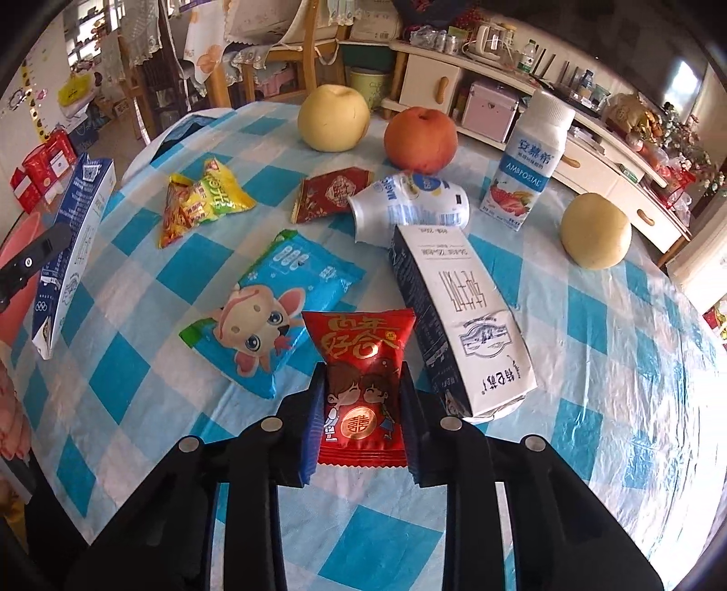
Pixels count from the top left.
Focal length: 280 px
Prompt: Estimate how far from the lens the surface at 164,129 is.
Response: 107.1 cm.

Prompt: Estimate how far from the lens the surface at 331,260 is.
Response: 19.0 cm.

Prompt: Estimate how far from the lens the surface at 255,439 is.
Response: 6.8 cm.

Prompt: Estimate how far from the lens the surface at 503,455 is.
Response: 6.3 cm.

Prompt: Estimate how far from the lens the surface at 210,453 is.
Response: 6.4 cm.

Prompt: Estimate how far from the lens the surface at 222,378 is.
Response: 15.6 cm.

